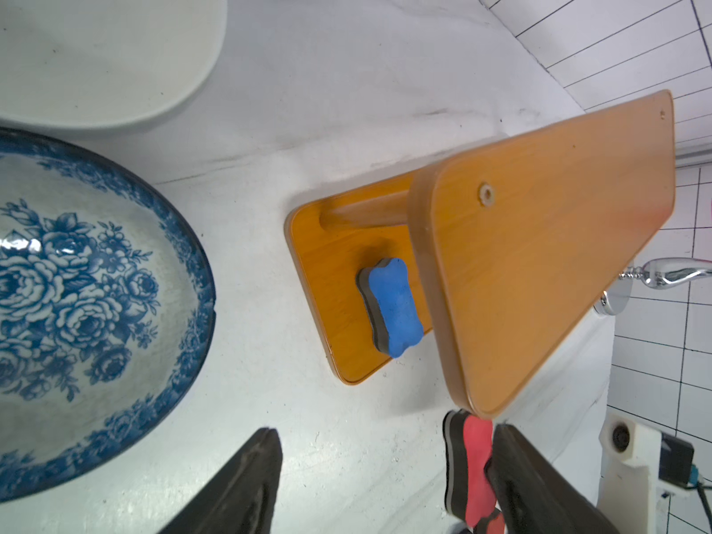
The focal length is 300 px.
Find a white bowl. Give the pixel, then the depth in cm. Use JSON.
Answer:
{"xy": [74, 61], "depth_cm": 15.7}

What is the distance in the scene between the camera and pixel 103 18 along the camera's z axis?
6.38 inches

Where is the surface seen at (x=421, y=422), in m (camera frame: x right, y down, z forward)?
(0.065, 0.142, 0.288)

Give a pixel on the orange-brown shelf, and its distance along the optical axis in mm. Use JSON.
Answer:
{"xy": [537, 253], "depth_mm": 126}

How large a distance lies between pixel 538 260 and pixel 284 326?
0.16 m

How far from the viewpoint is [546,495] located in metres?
0.06

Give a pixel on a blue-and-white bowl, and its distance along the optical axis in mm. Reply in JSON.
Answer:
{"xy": [52, 300], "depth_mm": 150}

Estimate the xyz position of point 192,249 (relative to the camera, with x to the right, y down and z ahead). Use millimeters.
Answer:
(-72, -7, 138)

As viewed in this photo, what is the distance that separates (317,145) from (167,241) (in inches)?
4.79

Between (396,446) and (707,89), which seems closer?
(396,446)

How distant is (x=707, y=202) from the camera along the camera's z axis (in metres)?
0.51

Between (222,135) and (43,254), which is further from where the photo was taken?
(222,135)

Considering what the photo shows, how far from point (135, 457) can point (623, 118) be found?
339 millimetres

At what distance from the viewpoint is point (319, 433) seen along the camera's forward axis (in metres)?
0.23

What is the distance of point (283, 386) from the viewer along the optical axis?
0.22 metres

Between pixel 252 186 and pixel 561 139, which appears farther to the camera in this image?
pixel 252 186

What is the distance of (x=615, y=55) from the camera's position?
0.37 m

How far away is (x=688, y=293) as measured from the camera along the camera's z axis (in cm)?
51.7

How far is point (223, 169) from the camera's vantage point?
0.632 feet

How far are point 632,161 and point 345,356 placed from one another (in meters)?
0.23
